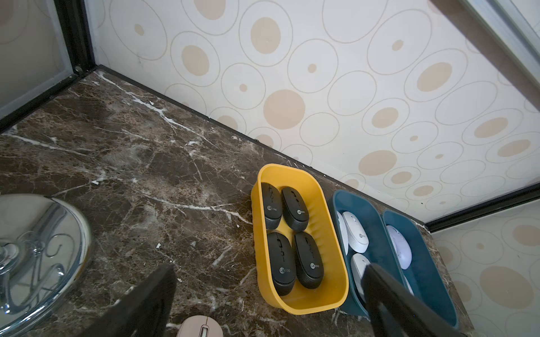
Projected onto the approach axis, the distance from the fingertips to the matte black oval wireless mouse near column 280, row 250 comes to 17.7 cm.
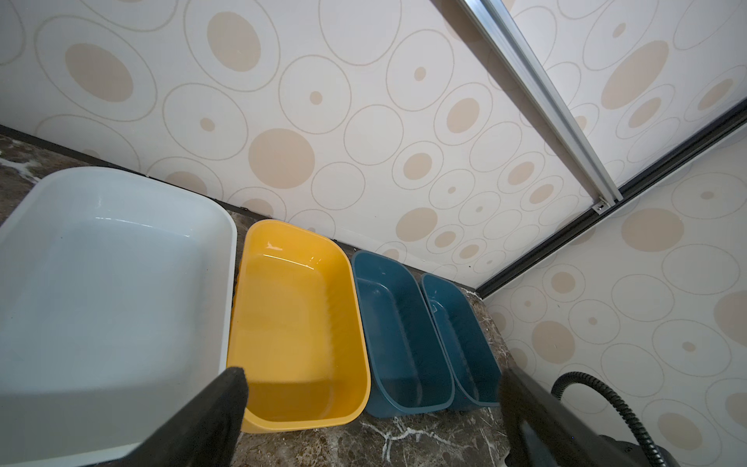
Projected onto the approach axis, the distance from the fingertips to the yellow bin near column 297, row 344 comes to 18.8 cm.
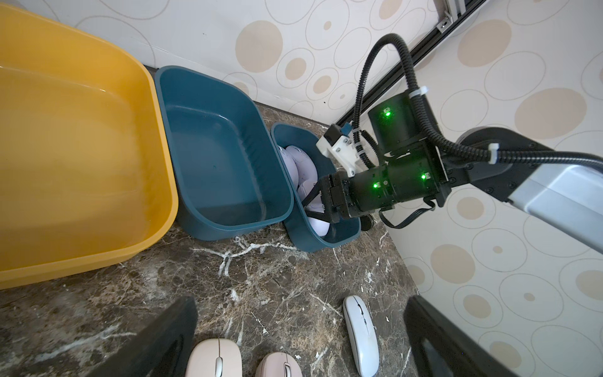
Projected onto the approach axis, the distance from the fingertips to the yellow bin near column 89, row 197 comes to 12.8 cm.
